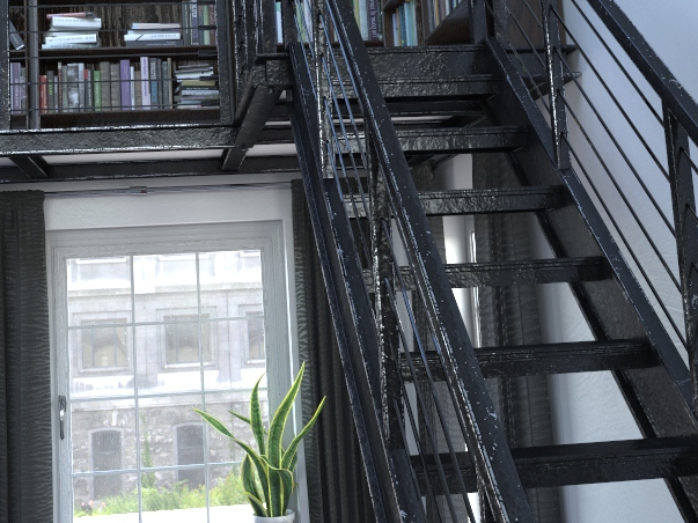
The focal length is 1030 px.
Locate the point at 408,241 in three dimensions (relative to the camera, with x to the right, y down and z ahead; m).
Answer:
(0.09, -0.03, 1.55)

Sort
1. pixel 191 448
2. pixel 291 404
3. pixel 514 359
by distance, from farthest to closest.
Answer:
pixel 191 448 → pixel 291 404 → pixel 514 359

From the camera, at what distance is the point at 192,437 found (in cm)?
498

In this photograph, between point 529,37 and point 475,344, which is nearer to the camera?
point 529,37

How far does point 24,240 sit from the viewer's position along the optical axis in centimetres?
463

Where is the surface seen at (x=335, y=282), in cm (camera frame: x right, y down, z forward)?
(-3, 5, 233)

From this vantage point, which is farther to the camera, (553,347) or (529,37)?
(529,37)

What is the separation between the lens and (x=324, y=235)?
8.02 ft

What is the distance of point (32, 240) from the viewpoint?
4648 millimetres

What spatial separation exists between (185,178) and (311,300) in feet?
2.74

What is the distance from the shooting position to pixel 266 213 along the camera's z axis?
4.94 meters

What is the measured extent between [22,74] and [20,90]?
0.07 metres

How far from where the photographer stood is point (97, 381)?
491 cm

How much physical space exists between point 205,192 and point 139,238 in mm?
403

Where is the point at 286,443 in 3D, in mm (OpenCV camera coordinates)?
(-305, 872, 5041)

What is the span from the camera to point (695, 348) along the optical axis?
189 centimetres

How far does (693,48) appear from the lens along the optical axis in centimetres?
238

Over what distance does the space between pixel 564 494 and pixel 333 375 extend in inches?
63.8

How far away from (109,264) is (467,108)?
2.14 m

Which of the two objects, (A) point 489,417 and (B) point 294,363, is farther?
(B) point 294,363

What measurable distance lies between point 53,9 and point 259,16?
2.26 meters

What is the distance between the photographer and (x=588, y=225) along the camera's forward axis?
90.3 inches

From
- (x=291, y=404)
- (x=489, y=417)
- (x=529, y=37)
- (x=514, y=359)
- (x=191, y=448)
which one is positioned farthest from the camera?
(x=191, y=448)
